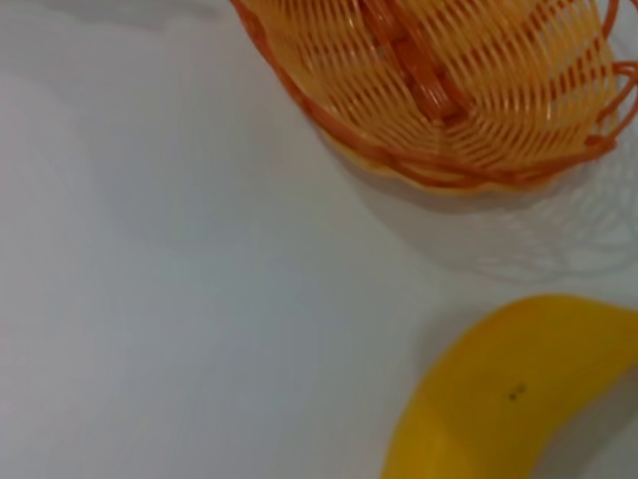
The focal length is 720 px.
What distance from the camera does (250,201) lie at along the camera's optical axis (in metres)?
0.26

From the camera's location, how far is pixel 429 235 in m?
0.25

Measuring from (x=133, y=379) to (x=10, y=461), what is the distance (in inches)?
1.65

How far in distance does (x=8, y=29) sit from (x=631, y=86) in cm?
24.0

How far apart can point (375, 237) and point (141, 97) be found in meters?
0.11

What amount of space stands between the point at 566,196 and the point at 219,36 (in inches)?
5.79

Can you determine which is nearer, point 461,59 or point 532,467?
point 532,467

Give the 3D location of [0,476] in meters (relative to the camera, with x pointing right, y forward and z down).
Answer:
(-0.095, 0.219, 0.070)

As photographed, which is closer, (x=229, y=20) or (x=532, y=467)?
(x=532, y=467)

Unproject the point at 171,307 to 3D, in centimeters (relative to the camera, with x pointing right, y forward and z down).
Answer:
(-4.9, 23.9, 2.2)

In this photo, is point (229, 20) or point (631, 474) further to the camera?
point (229, 20)

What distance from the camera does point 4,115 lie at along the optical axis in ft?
0.91

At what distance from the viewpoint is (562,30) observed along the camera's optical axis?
10.40 inches

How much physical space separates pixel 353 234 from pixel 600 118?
0.309 ft

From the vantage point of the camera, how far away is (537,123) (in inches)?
10.00

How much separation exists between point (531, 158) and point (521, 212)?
19 millimetres

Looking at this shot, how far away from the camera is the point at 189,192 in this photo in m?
0.26

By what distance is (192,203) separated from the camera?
25.6 centimetres

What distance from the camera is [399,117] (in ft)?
0.86

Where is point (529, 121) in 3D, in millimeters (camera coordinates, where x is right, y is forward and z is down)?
(74, 256, -42)

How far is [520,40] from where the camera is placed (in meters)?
0.27
